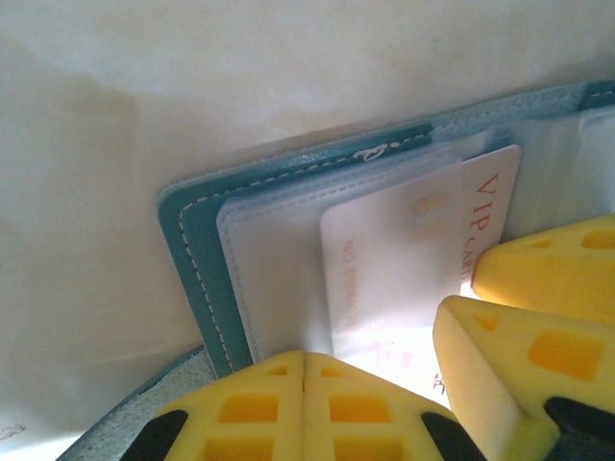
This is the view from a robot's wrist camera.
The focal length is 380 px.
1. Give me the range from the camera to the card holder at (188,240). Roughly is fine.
71 millimetres
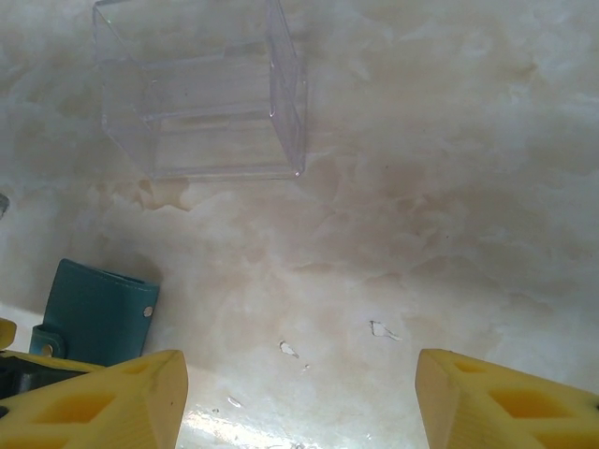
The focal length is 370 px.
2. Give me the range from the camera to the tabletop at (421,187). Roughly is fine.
196 millimetres
